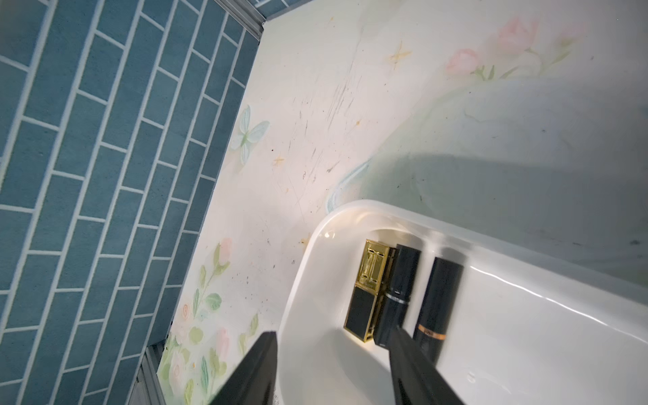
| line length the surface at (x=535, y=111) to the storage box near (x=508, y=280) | 12 cm |
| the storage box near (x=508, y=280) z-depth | 15 cm |
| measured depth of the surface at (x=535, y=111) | 17 cm |
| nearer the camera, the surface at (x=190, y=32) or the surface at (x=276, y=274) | the surface at (x=276, y=274) |
